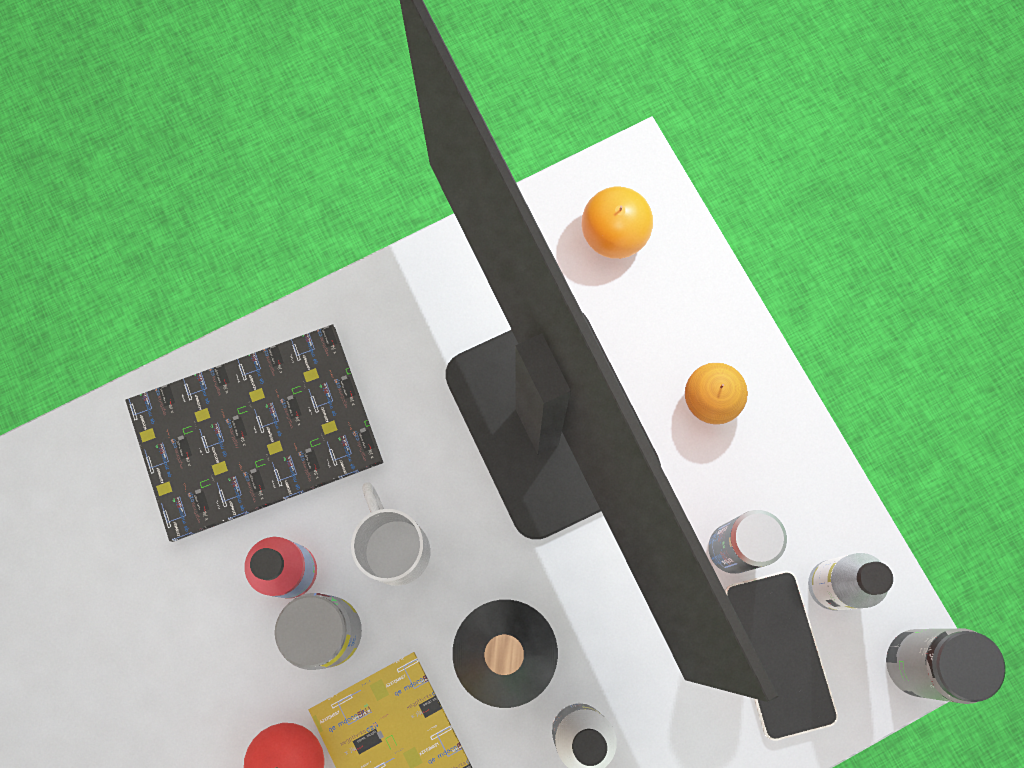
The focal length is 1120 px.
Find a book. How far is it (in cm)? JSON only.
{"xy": [252, 432], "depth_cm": 119.4}
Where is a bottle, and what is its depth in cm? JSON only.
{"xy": [850, 582], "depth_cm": 105.1}
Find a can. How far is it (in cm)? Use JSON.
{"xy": [748, 542], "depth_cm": 104.6}
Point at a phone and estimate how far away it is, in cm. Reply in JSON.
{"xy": [785, 655], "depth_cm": 114.6}
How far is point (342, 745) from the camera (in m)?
1.122
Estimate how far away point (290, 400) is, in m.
1.202
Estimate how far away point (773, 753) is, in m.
1.133
